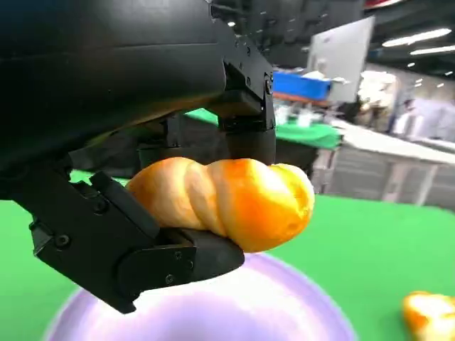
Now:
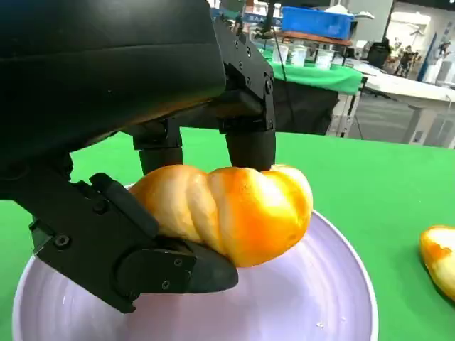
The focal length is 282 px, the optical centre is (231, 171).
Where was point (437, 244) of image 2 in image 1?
[418, 312]
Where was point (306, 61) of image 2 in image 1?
[289, 119]
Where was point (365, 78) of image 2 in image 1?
[342, 135]
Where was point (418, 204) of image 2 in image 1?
[396, 266]
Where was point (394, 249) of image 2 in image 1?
[378, 314]
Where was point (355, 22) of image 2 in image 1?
[331, 85]
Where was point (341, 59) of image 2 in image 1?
[320, 117]
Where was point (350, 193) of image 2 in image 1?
[336, 256]
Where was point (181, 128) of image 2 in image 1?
hidden
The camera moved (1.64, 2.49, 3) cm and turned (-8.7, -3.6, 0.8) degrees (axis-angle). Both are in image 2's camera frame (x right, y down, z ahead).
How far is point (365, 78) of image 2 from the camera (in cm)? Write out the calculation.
In image 1: (342, 135)
Lens distortion: small
With the camera's turn undone = (342, 135) rotated by (8.7, 3.6, -0.8) degrees = (366, 87)
Parallax in y = 87 − 78 = 9 px, too small to triangulate
Estimated depth ≈ 92.9 cm
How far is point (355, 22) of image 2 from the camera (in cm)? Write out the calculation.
In image 1: (331, 85)
Lens distortion: small
With the camera's turn undone = (331, 85) rotated by (8.7, 3.6, -0.8) degrees = (357, 31)
Parallax in y = 31 − 22 = 9 px, too small to triangulate
Estimated depth ≈ 109.7 cm
